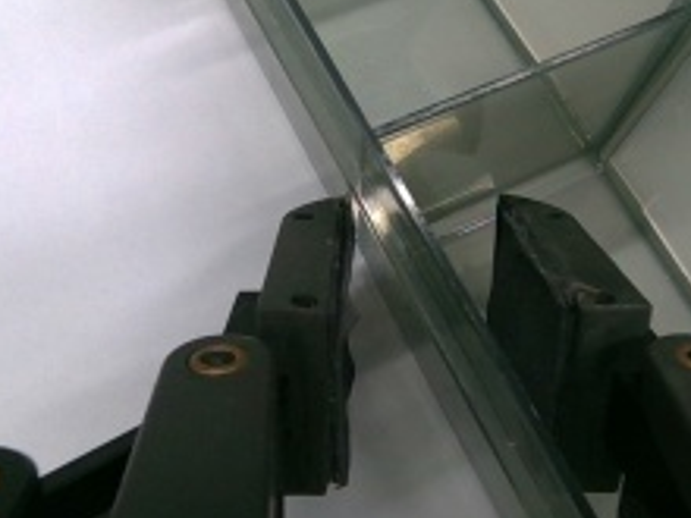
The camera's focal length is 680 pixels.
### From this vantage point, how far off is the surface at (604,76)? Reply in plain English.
The surface at (604,76) sits 8.9 cm from the camera.

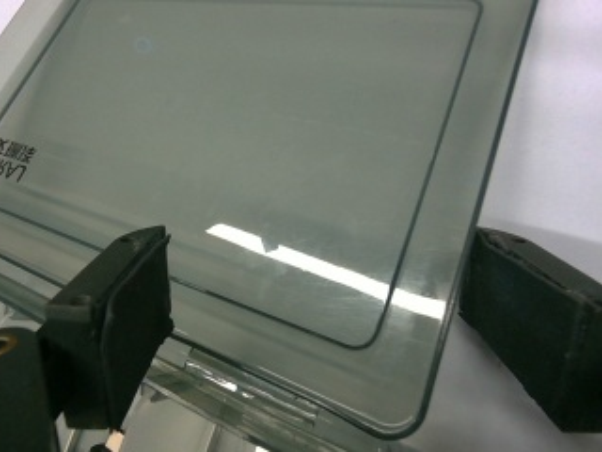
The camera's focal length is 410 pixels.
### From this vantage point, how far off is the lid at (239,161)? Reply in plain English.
The lid at (239,161) sits 13.3 cm from the camera.

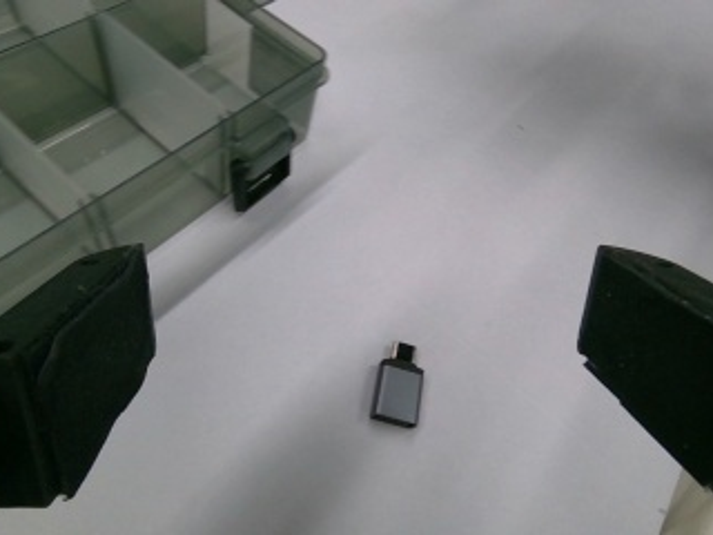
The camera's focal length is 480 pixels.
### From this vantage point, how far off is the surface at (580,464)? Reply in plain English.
The surface at (580,464) sits 16.0 cm from the camera.

